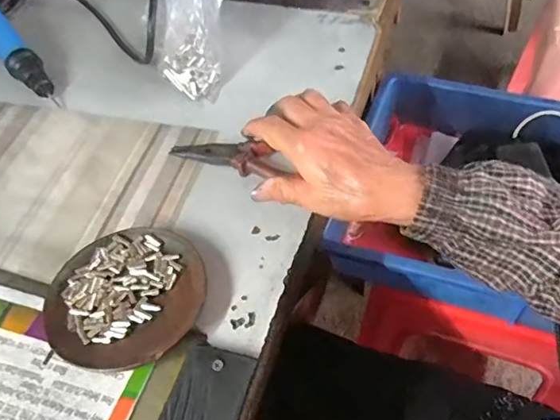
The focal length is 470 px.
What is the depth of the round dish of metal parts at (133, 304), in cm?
35.0
